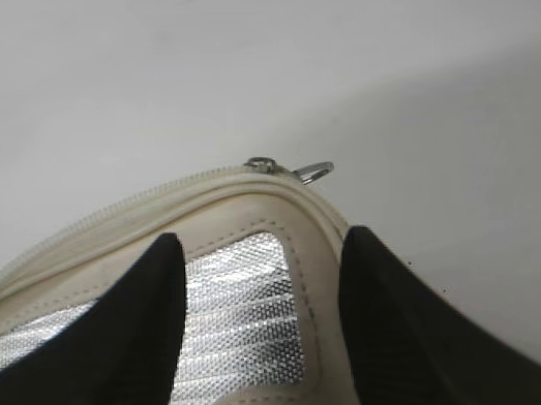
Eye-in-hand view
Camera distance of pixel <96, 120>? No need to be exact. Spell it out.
Three hundred eight millimetres
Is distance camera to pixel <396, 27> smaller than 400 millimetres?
Yep
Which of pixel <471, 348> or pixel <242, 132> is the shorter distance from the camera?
Pixel <471, 348>
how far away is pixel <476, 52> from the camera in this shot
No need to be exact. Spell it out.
Two hundred fifty millimetres
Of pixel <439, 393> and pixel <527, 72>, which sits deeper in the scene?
Pixel <527, 72>
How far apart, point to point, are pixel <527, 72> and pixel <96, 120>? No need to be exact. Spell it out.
Two hundred thirty-eight millimetres
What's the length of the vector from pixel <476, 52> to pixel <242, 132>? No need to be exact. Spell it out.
One hundred twenty-six millimetres
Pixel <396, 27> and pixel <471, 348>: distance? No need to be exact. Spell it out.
Two hundred twenty-nine millimetres
